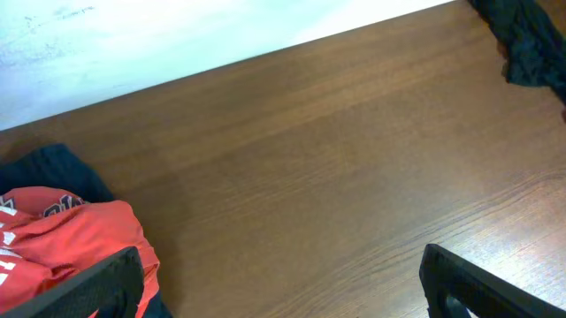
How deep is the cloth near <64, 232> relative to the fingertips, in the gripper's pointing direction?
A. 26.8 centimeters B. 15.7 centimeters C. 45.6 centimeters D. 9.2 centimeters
B
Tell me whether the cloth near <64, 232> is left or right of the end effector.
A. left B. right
A
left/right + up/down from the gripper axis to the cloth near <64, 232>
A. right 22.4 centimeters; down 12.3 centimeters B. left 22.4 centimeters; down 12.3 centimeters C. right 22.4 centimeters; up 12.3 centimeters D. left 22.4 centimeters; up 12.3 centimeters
B
